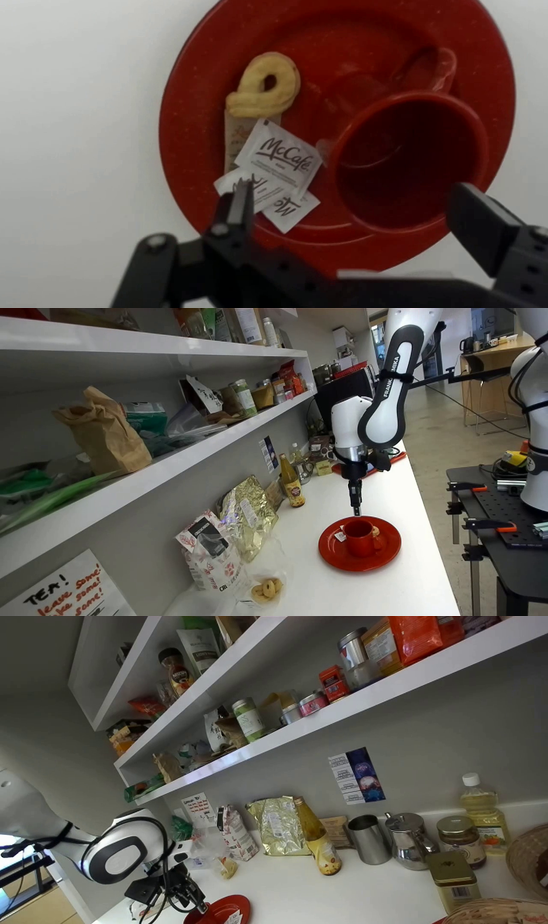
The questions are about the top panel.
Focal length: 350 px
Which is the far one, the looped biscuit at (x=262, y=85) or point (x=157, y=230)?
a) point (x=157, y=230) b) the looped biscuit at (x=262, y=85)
a
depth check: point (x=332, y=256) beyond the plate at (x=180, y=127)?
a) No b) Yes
b
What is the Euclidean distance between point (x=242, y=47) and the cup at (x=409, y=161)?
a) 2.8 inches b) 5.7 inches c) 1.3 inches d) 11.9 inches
b
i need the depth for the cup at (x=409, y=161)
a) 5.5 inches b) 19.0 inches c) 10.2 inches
c
